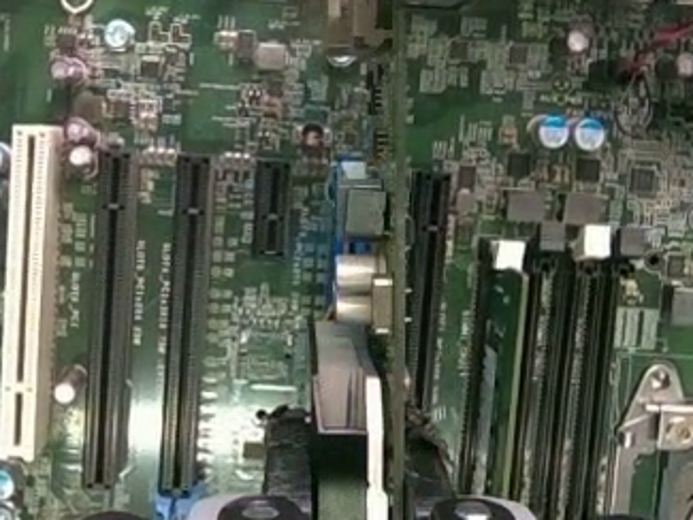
How far away from the viewer does the surface at (124, 133) sit? Roughly is fine. Don't use digits. twenty-two centimetres
Give me the range from the camera to the surface at (551, 452). Roughly is fine. Don't use digits. twenty-four centimetres
Report the point-to-point distance between the surface at (551, 452) and the surface at (220, 209). Roughly is fine. Don't use digits. eleven centimetres
Compute the depth of the green motherboard seen at (235, 103) in camera coordinates. Roughly is fine. Don't use digits. twenty-two centimetres
Checking: how far is the surface at (220, 209) from my camera right now? Roughly is fine. Don't use digits. twenty-two centimetres
Roughly how far is the green motherboard seen at (235, 103) from the surface at (124, 133) in the actual scene? Roughly is fine. Don't use digits. three centimetres
Between the surface at (244, 476) and the surface at (585, 310), what's the distance? Roughly is fine. Don't use digits. ten centimetres
